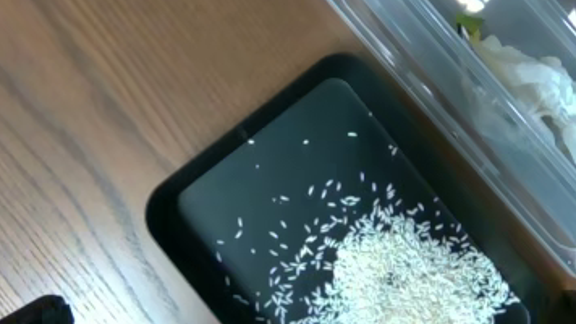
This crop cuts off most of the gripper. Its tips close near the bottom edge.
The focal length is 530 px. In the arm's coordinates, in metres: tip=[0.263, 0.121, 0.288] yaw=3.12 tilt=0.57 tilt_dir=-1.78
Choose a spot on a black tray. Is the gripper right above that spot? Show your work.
Black tray: pixel (330, 132)
Where the gripper would land: (254, 223)
Offset right in the image ≈ 0.057 m
Offset up in the image ≈ 0.068 m
Image right, in the arm's axes = (cos(yaw), sin(yaw)) = (cos(3.12), sin(3.12)) = (-1.000, 0.022)
Image up, in the arm's axes = (-sin(yaw), cos(yaw)) = (-0.022, -1.000)
Move = offset right × image right + offset up × image up = 0.057 × (-1.000, 0.022) + 0.068 × (-0.022, -1.000) = (-0.058, -0.067) m
Target = tip + move = (0.263, 0.121) + (-0.058, -0.067) = (0.205, 0.054) m
Length of the move = √((-0.058)² + (-0.067)²) = 0.089 m
Lined up (within 0.02 m)? 0.089 ≥ 0.02, so no
